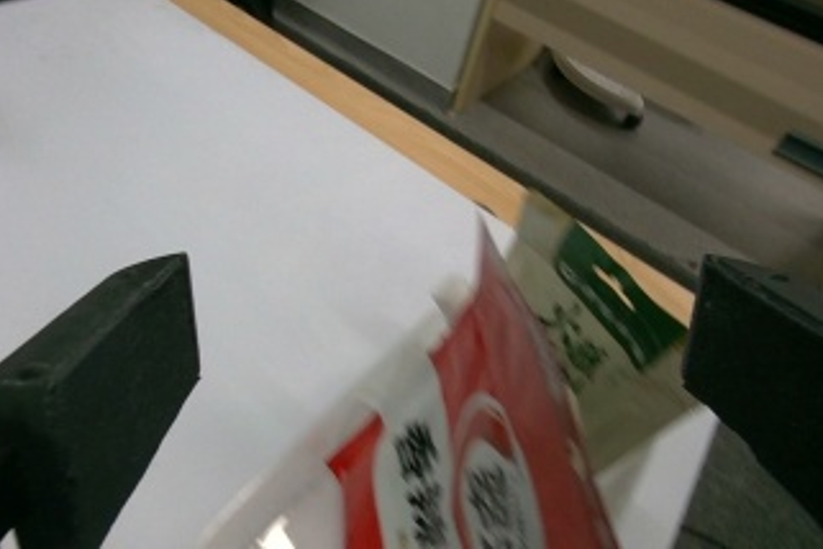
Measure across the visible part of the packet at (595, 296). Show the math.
Physical size ≈ 12.4 cm
Edge pixels: (560, 212), (653, 431)
Size in pixels = √((653 - 560)² + (431 - 212)²) = 238 px
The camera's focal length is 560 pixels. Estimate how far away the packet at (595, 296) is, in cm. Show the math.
Depth = focal length · physical size / size in pixels = 560 · 12.4 / 238 = 29.2 cm
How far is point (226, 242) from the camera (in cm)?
44.1
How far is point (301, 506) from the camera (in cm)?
32.0
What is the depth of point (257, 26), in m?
0.708
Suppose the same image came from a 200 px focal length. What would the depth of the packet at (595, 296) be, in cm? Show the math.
Depth = focal length · physical size / size in pixels = 200 · 12.4 / 238 = 10.4 cm
